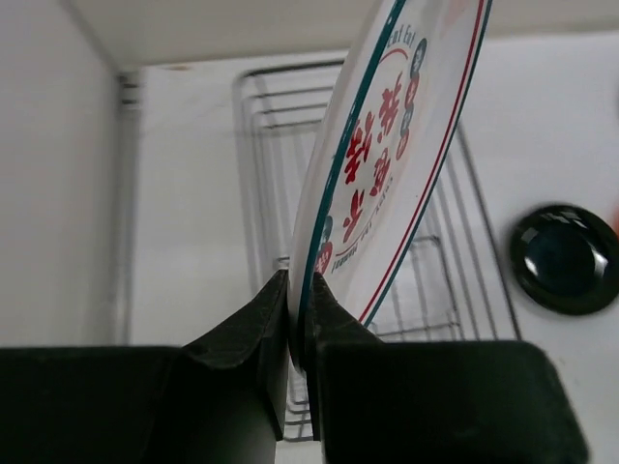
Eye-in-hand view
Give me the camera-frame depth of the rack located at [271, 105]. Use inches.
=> 22.2 inches
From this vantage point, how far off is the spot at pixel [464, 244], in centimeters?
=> 50.1 centimeters
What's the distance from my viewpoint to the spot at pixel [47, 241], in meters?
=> 0.407 meters
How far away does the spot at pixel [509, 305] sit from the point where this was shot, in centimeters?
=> 47.7 centimeters
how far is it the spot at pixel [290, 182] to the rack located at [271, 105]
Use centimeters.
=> 12.9 centimeters
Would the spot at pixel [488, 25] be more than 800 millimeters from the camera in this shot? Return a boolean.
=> false
